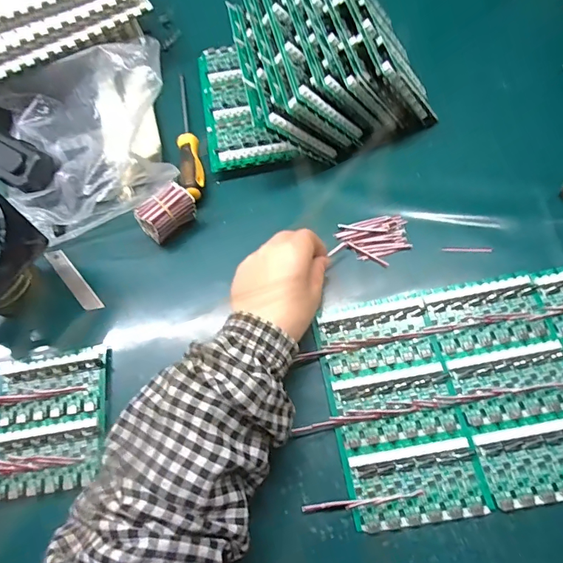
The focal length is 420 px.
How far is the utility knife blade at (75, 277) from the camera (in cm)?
45.3
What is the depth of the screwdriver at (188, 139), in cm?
49.4
